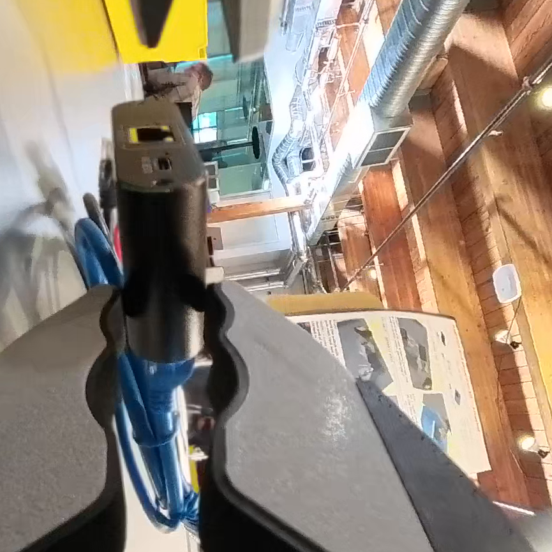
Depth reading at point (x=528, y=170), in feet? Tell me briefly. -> Seen from the camera, point (x=528, y=170) lies at a depth of 13.8 feet.
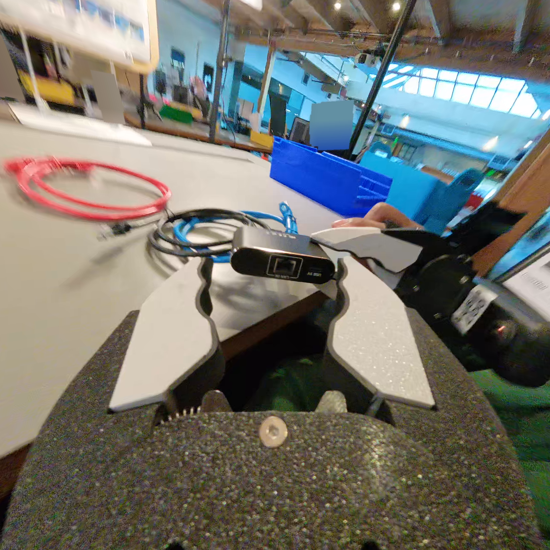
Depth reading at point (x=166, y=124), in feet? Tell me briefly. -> Seen from the camera, point (x=166, y=124) lies at a depth of 5.8 feet.
